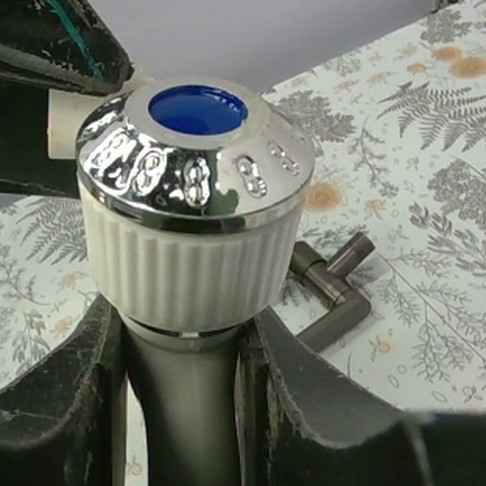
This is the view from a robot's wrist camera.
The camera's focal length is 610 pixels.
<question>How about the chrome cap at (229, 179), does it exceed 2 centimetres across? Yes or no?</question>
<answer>yes</answer>
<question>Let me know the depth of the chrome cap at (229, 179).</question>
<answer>8.7 centimetres</answer>
